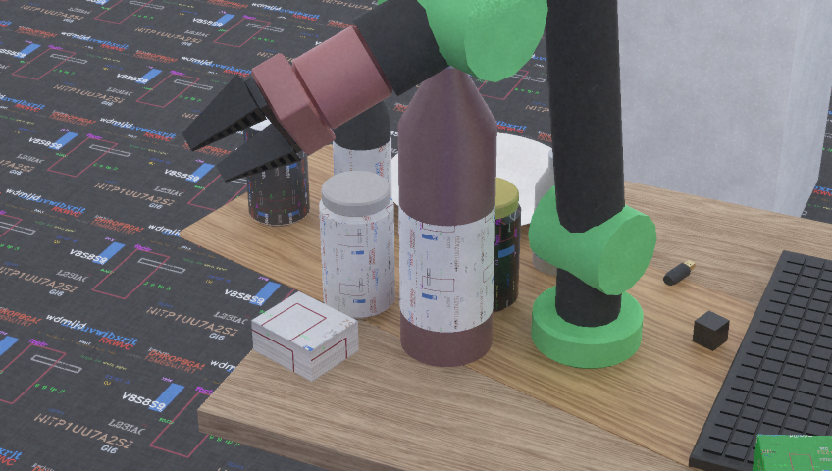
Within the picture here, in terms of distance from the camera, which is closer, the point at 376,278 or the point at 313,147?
the point at 313,147

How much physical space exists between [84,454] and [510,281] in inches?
52.33

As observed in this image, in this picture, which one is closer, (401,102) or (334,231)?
(334,231)

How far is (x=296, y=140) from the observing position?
111.7 centimetres

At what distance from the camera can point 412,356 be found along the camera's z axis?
4.985ft

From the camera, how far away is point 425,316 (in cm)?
148.4

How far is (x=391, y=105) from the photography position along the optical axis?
3753mm

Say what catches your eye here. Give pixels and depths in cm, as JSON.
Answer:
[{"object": "jar", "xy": [357, 243], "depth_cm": 152.3}, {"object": "bottle", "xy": [446, 221], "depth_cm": 142.4}]

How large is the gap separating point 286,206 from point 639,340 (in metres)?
0.415

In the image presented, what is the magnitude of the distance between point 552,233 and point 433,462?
0.238 metres

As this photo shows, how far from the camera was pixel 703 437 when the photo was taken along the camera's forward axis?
4.589ft

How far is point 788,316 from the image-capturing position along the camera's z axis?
5.088ft

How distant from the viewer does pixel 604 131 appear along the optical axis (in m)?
1.383

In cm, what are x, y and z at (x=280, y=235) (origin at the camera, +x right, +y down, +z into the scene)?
(-14.4, -0.1, 170.9)

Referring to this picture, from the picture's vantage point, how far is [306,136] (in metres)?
1.119

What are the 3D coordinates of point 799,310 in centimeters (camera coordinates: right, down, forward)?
(37.0, 7.2, 155.6)

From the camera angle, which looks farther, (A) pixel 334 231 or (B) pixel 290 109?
(A) pixel 334 231

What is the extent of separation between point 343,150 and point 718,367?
1.417 ft
